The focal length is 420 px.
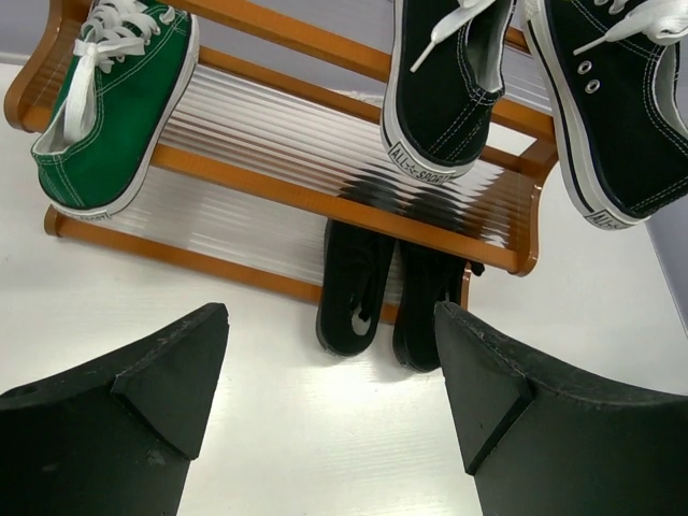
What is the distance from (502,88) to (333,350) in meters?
0.32

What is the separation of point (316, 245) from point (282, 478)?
0.892 feet

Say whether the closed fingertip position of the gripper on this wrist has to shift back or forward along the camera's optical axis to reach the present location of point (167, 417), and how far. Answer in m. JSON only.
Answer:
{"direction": "back", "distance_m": 0.050}

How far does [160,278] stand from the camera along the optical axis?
48.0 centimetres

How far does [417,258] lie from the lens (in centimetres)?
50.7

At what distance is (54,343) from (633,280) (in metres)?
0.81

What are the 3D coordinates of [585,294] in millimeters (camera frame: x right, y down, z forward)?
(364, 46, 638)

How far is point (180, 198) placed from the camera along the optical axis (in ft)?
1.69

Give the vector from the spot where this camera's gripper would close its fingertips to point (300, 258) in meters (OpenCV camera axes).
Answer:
(-0.053, -0.023, 0.381)

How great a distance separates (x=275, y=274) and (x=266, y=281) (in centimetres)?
1.4

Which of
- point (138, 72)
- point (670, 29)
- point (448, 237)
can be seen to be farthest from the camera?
point (448, 237)

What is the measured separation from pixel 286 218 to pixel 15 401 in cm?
48.8

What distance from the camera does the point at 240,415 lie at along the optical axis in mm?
453

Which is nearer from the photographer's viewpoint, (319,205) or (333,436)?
(319,205)

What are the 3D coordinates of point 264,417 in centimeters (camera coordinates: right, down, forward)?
(-9.0, 16.8, 45.9)

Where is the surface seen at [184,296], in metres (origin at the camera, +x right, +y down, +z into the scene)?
(-0.187, 0.037, 0.481)

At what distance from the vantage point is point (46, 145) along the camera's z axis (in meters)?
0.28

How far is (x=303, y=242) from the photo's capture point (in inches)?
21.25

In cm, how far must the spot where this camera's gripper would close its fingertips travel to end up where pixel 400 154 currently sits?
13.0

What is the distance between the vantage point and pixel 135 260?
48.0 cm

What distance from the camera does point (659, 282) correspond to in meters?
0.69

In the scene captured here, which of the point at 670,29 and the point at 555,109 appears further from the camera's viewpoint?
the point at 555,109

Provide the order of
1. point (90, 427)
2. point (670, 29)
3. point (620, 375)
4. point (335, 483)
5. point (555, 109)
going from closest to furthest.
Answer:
point (90, 427) < point (670, 29) < point (555, 109) < point (335, 483) < point (620, 375)

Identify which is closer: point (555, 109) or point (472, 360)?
point (472, 360)

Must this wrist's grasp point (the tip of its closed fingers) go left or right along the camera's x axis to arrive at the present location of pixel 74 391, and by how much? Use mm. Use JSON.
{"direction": "left", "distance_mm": 41}

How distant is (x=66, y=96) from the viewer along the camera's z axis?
0.29 metres

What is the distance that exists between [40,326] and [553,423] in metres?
0.51
